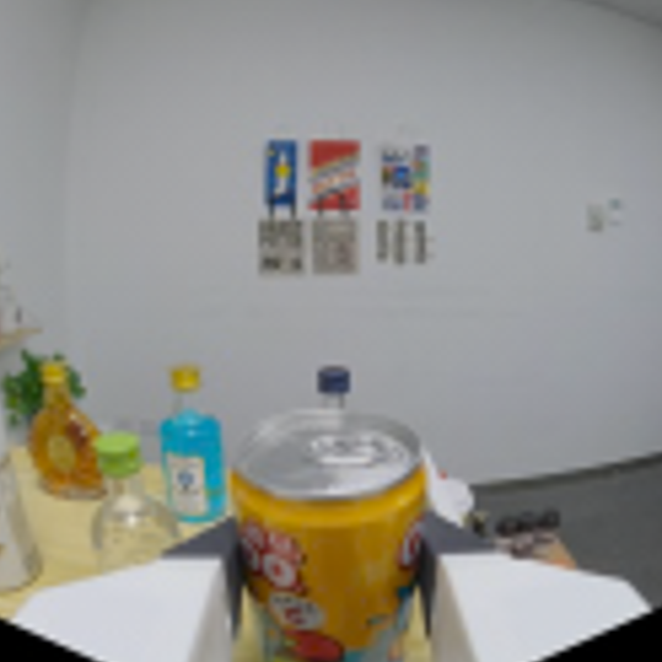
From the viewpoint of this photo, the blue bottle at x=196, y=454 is 0.9 feet away.
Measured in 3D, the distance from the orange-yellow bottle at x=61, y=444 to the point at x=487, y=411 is 6.8 feet.
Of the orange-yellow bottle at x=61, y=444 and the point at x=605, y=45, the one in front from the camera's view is the orange-yellow bottle at x=61, y=444.
